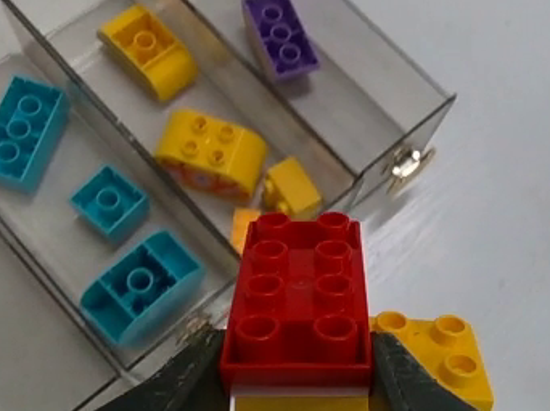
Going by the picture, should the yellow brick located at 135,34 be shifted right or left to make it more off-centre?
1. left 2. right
1.
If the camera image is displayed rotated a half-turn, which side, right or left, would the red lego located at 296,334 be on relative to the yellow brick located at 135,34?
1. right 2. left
2.
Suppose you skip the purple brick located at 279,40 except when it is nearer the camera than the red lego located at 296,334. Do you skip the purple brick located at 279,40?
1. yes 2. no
1.
